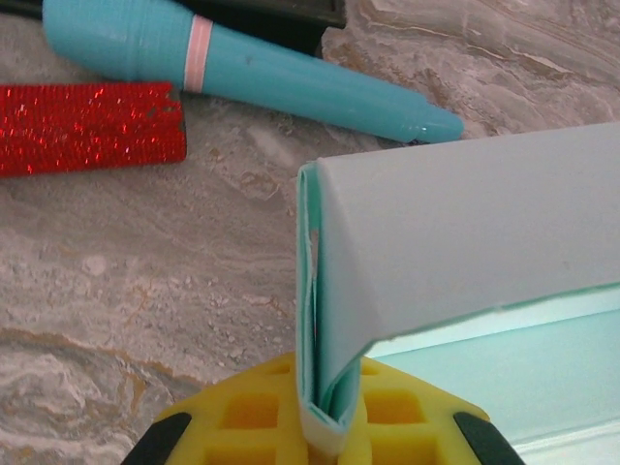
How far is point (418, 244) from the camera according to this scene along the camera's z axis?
0.063 metres

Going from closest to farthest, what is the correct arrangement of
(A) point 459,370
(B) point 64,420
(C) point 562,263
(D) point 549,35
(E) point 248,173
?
(C) point 562,263, (A) point 459,370, (B) point 64,420, (E) point 248,173, (D) point 549,35

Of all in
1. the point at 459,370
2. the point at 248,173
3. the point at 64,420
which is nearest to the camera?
the point at 459,370

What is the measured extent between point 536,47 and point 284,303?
0.310m

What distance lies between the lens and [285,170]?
0.747 ft

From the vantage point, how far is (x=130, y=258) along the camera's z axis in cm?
19.1

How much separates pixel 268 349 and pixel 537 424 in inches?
4.97

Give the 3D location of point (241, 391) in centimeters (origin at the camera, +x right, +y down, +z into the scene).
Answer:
(-1.4, 3.0, 7.1)

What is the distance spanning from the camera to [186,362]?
0.191 m

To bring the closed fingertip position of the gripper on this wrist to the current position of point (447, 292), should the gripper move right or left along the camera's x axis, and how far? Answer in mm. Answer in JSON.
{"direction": "right", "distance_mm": 19}

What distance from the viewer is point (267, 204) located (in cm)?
22.0

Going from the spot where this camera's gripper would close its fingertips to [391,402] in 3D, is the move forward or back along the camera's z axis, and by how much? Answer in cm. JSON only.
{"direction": "back", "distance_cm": 2.2}

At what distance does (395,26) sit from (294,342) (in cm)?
23.4

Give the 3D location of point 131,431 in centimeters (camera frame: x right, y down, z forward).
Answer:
(-8.7, 9.4, 17.7)

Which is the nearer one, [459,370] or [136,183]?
[459,370]

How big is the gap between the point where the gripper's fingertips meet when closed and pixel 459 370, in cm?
7.1

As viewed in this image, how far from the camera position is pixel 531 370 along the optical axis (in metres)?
0.142

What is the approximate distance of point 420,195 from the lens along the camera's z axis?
7.0 centimetres

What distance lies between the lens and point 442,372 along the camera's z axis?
13.8 centimetres

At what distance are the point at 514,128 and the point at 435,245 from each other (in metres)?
0.286

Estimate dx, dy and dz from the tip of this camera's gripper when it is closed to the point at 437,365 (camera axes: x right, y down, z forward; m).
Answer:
(0.044, 0.014, 0.046)

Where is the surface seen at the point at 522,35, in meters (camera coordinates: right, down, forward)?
(0.179, -0.170, 0.323)

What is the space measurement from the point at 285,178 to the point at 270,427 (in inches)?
6.95

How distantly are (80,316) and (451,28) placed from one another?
1.047 ft

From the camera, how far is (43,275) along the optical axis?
0.177m

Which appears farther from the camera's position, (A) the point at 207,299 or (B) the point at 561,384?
(A) the point at 207,299

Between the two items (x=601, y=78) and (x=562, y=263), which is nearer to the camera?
(x=562, y=263)
